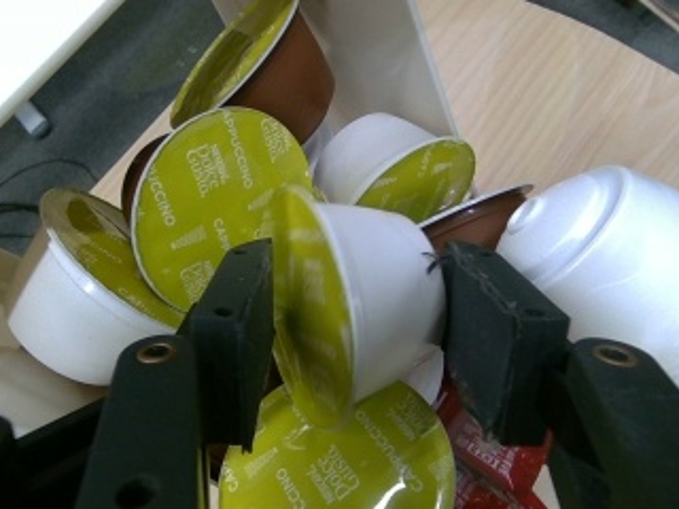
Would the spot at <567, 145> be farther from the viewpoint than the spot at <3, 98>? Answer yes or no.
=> yes
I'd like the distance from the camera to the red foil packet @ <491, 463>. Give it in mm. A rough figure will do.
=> around 157 millimeters
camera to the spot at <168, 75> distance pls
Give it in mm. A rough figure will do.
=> around 1409 millimeters
